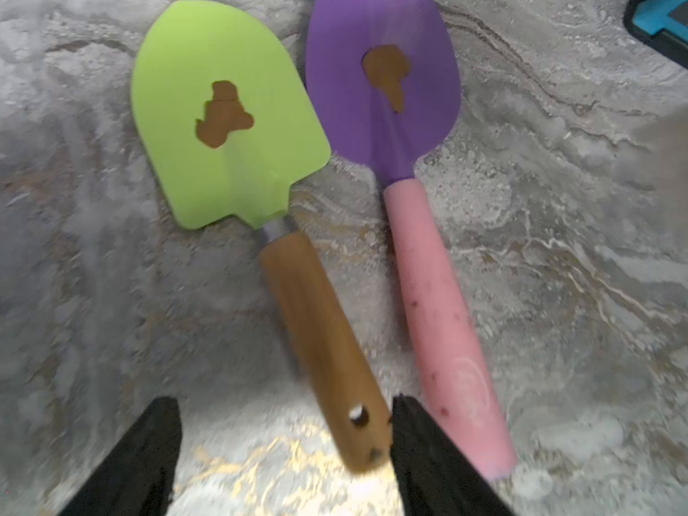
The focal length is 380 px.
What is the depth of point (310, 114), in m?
0.17
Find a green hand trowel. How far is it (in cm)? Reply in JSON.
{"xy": [232, 135], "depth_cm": 17.1}
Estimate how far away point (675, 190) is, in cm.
18.8
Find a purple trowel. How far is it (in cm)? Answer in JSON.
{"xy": [382, 76], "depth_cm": 18.2}
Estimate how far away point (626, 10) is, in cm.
20.3
